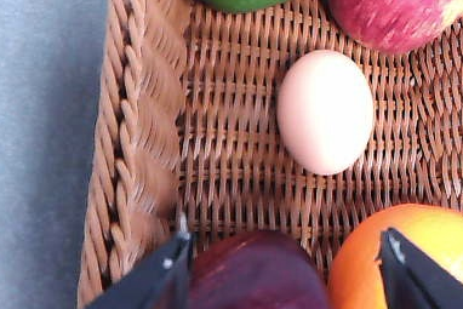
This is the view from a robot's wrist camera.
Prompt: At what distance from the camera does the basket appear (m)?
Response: 0.250m

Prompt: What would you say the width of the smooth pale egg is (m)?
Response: 0.044m

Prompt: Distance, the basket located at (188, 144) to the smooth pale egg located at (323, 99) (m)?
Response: 0.064m

